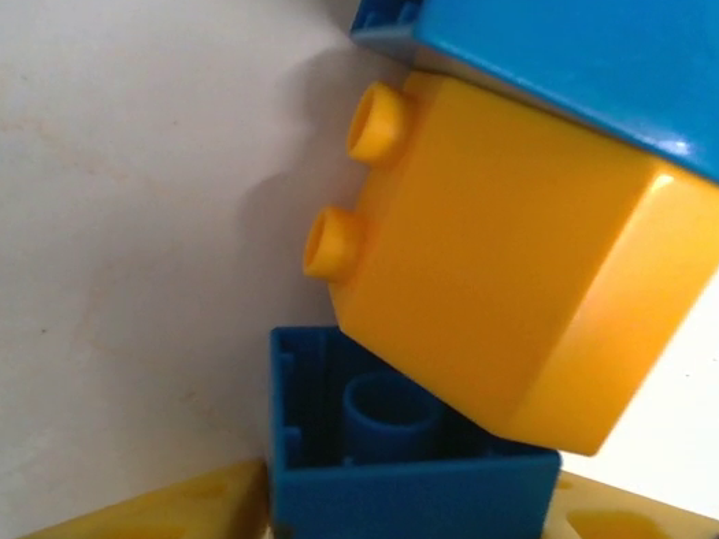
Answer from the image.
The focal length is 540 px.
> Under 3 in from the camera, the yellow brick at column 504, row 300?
Yes.
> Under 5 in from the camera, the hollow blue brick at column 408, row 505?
Yes.
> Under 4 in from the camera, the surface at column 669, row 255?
Yes.
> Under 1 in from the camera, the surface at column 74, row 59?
No.
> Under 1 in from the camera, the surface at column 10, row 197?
No.
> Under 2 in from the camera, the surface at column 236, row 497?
No.
